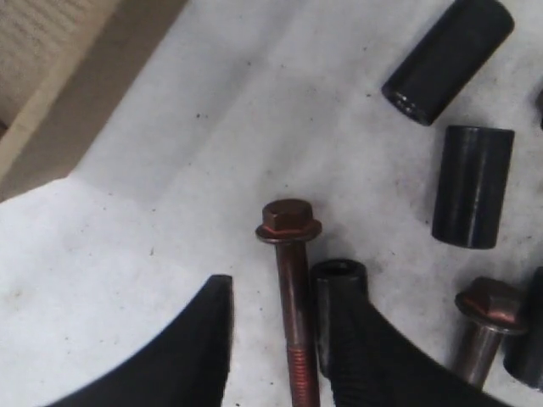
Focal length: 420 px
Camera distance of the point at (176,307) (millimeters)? The depth is 147 mm.
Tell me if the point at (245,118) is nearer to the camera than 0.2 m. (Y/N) Y.
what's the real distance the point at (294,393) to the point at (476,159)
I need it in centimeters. It comes to 9.2 cm.
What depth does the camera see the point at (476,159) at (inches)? I'd estimate 4.6 in.
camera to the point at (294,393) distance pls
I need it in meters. That's 0.138 m.
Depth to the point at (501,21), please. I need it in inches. About 4.3 in.
